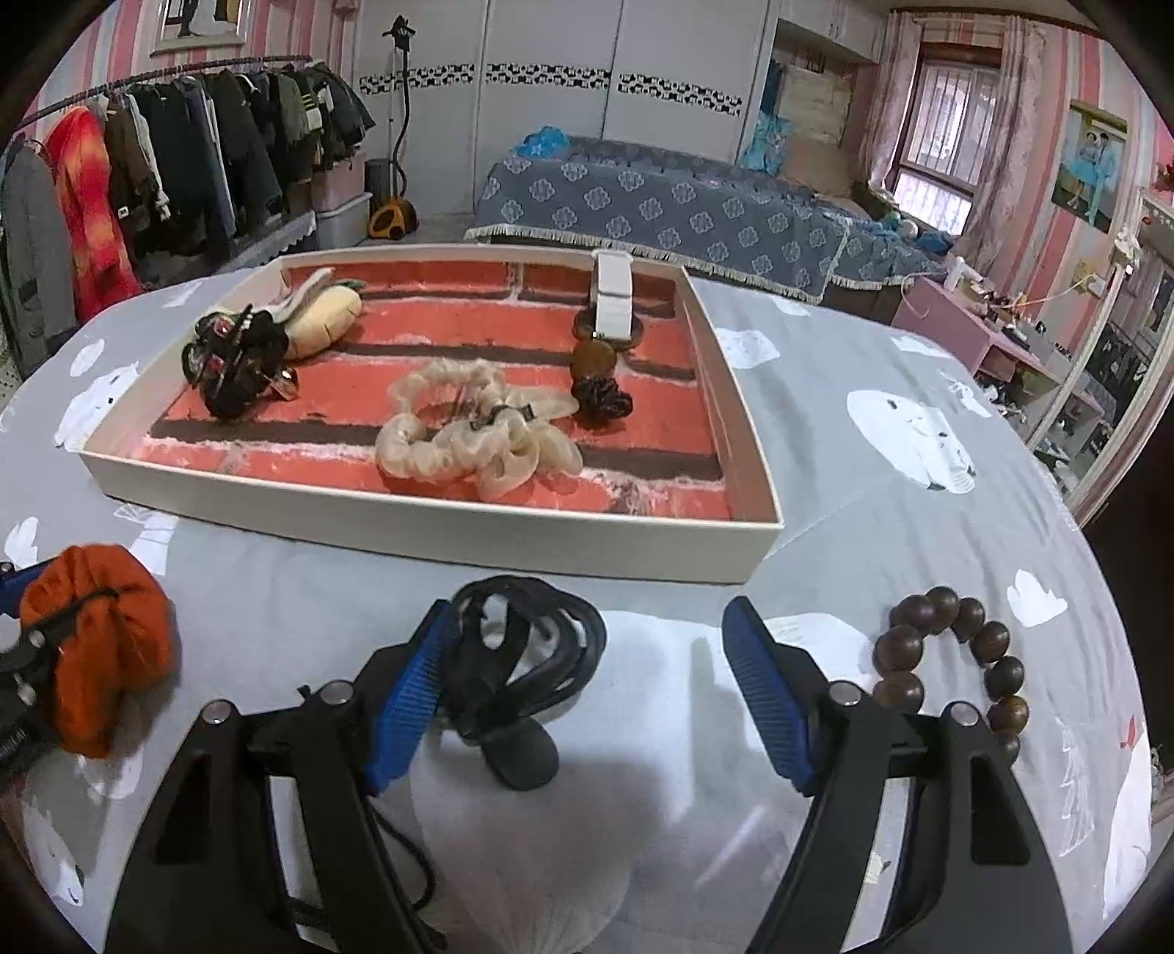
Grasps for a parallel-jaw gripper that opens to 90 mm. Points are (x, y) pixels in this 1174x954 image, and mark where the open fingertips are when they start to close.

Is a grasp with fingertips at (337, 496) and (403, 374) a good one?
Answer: No

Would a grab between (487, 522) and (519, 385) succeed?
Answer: Yes

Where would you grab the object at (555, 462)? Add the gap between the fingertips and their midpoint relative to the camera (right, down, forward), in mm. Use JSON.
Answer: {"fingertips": [[478, 526], [521, 382]], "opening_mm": 86, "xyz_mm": [-35, -16, 182]}

